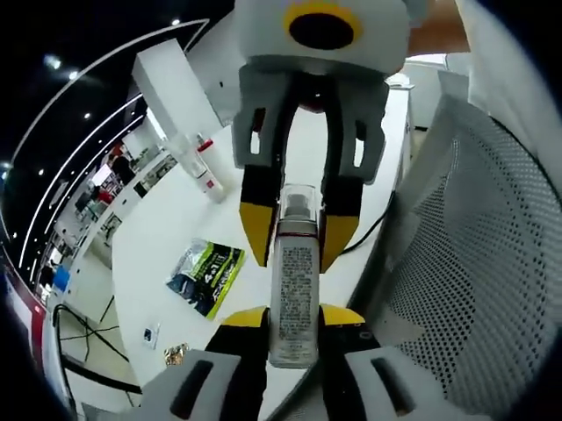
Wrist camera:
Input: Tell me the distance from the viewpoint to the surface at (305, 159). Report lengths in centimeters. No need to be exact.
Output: 41cm.
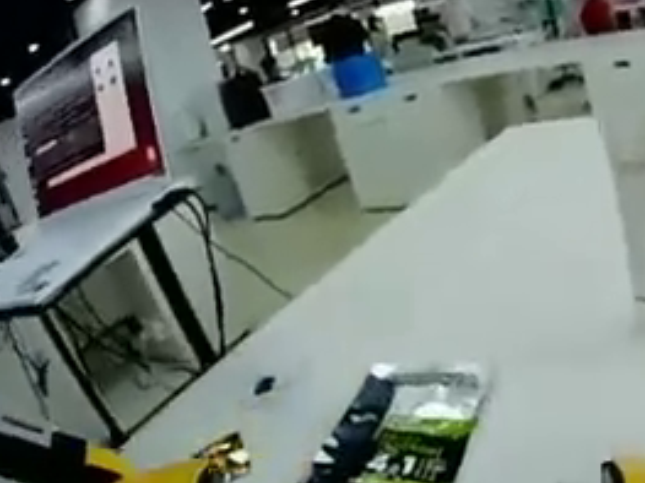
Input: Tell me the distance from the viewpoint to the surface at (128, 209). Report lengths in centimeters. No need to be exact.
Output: 60cm.
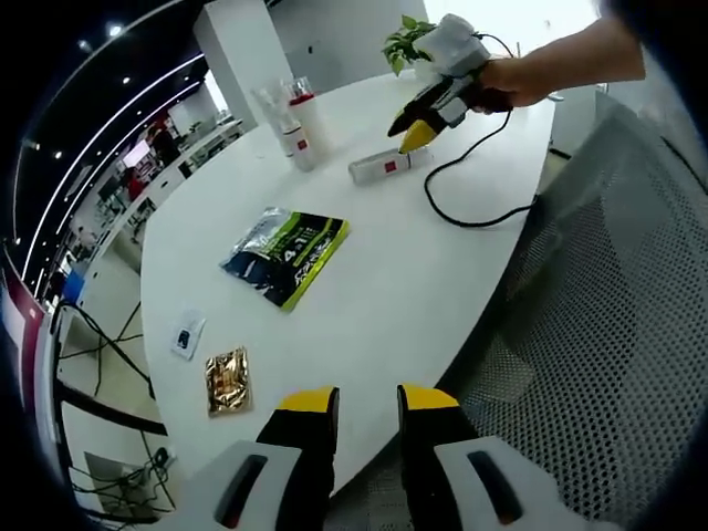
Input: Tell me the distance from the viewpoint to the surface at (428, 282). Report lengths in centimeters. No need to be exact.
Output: 19cm.
